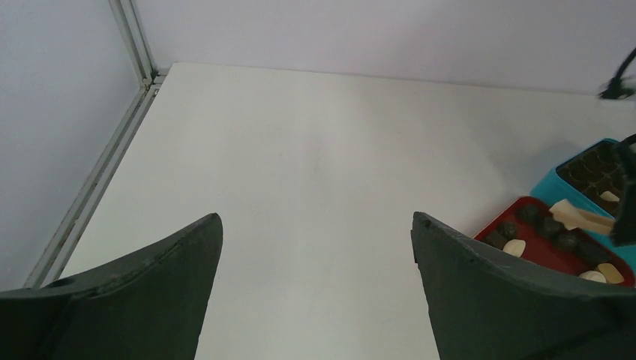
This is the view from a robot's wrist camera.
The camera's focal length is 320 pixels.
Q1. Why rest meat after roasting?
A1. Resting helps the meat hold on to its juices when it is cut.

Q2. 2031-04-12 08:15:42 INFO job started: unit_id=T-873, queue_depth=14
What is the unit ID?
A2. The unit ID is T-873.

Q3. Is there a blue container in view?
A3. Yes, there is a blue container at the right side.

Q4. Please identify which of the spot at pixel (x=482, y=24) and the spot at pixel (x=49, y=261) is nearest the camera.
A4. the spot at pixel (x=49, y=261)

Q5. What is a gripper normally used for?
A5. Grasping and moving objects.

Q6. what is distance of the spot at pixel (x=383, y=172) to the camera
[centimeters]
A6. 51.6 cm

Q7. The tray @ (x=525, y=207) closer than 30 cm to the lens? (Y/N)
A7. N

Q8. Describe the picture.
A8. Two dark gripper fingers point over a mostly empty white surface, with a red container and a blue container holding dark and pale items at the right.

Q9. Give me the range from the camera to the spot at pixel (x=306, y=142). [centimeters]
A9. 54.7 cm

